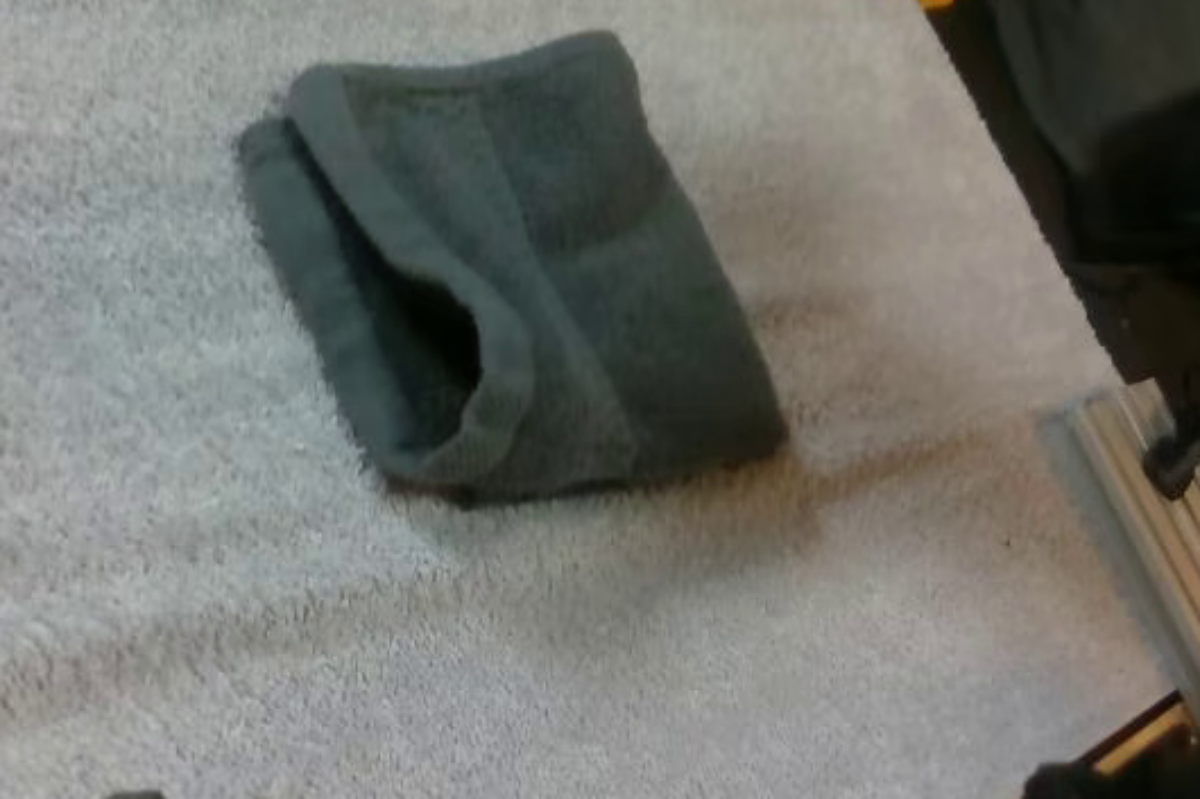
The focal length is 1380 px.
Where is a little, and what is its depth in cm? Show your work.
Position in the image: (524, 261)
Edge pixels: (407, 65), (598, 488)
Size in pixels = √((598 − 407)² + (488 − 65)²) = 464 px
Actual size ≈ 13.8 cm
Distance = focal length × actual size ÷ size in pixels = 1380 × 13.8 ÷ 464 = 41.0 cm
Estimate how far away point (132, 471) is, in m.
0.338
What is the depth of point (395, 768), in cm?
34.8
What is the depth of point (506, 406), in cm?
37.4
